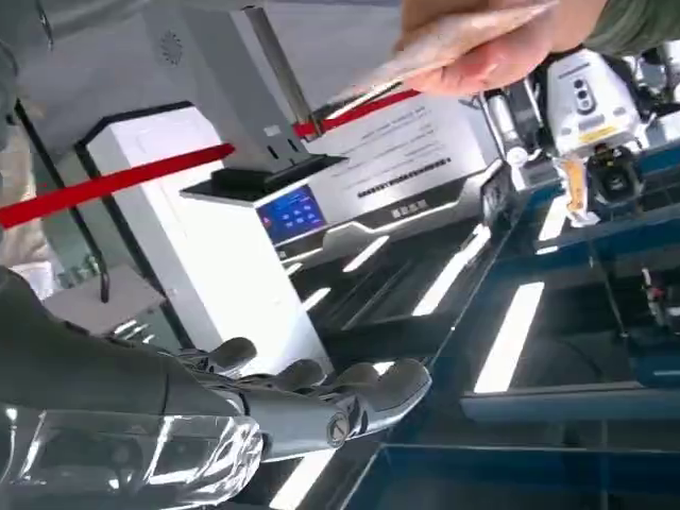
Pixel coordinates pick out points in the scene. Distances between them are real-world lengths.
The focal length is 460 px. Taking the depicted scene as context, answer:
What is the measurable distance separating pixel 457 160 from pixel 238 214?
175.55 inches

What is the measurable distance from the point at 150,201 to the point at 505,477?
110.16 inches

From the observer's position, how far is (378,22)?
423.5cm

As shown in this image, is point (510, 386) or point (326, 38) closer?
point (510, 386)

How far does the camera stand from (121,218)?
3468mm

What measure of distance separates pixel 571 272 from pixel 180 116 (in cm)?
339.3

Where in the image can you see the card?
[439, 45]

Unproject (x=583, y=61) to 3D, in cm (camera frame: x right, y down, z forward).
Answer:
(86.7, -69.3, 168.6)

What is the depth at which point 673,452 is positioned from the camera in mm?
1891

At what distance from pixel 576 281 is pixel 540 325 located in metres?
0.64

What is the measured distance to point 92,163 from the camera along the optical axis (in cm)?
339.3

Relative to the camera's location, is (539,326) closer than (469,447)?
No

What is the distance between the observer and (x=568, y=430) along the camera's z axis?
7.608 ft

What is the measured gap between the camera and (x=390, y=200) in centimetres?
775.4

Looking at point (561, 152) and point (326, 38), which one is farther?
point (326, 38)

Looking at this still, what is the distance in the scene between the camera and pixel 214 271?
3.44 metres

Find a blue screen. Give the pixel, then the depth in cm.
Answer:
(290, 213), 793.7 cm

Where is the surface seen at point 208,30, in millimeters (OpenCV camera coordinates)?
(-381, -651, 1304)

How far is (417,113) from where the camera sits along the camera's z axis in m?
7.11
